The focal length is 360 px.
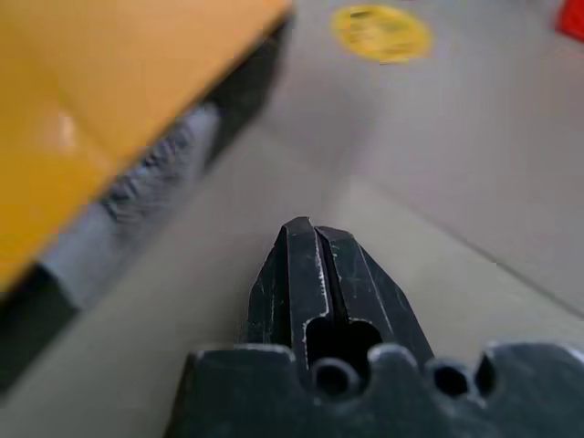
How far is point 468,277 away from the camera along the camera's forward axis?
4.33 inches

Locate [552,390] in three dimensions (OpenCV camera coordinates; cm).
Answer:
(3.6, 2.4, 4.9)

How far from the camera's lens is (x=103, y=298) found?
0.09 metres

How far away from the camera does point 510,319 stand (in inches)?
4.11

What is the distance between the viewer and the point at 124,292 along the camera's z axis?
3.77 inches

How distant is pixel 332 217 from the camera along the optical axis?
0.12 meters

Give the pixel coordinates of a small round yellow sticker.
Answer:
[382, 31]

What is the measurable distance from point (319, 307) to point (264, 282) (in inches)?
0.52

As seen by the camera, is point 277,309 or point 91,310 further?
point 91,310

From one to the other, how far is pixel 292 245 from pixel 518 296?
0.08 m

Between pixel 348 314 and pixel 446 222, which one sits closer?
pixel 348 314

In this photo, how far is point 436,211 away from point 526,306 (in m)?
0.04

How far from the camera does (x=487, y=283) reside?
0.360 ft

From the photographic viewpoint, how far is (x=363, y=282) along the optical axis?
0.07 metres

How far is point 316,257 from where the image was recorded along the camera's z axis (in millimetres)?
71

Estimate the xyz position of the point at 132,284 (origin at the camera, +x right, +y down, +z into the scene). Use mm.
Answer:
(-42, 18, 97)

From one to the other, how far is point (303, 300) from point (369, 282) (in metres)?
0.01
